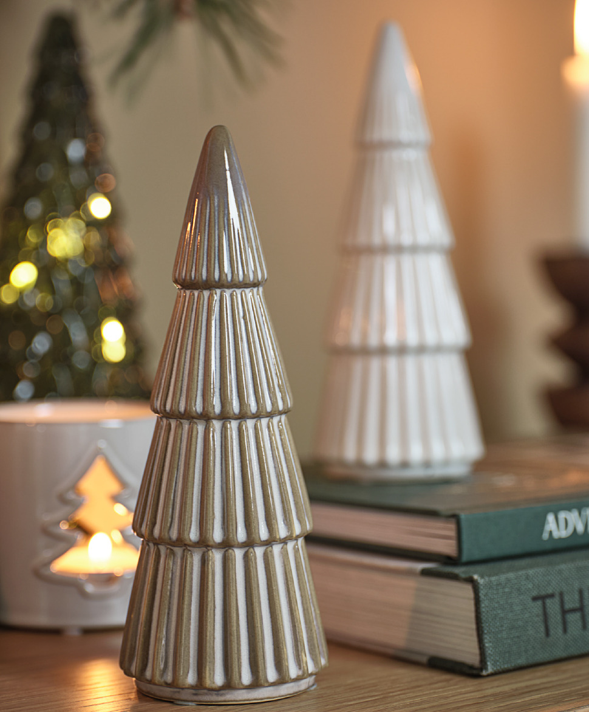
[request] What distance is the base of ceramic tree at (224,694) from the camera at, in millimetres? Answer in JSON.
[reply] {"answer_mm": 434}
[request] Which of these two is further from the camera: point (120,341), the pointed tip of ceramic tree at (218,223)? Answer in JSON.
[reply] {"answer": "point (120,341)"}
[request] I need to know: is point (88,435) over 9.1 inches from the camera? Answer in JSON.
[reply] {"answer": true}
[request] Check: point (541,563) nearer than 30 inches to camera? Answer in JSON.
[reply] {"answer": true}
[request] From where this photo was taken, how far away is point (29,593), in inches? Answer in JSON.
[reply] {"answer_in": 20.9}
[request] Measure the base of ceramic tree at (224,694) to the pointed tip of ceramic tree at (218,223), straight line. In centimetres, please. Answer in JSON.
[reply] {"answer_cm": 14.6}
